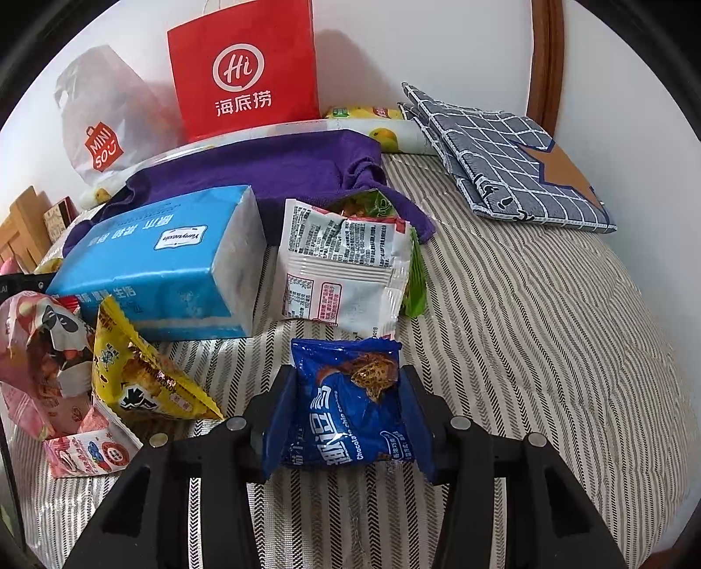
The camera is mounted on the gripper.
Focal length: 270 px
- Measure the straight-line distance from the white sachet at pixel [345, 271] to the yellow triangular packet at pixel [140, 381].
- 10.6cm
- What distance is the folded grey checked cloth at pixel [504, 152] from the camera at?
- 27.9cm
- What's the depth of the bed at pixel [548, 333] in this frame?
- 13.9cm
- Let me know the depth of the white sachet at pixel [345, 271].
- 13.0cm
- In this picture, how far from the camera is the soft blue tissue pack at pixel [162, 271]?
- 9.9cm
- The glossy blue cookie packet at pixel [345, 406] — depth?
- 10.1cm
- Estimate the true distance between the glossy blue cookie packet at pixel [345, 406] and the soft blue tissue pack at pixel [162, 271].
- 9.8cm
- From the viewpoint of this shot, is the yellow triangular packet at pixel [140, 381] under 4cm away? Yes or no?
- no
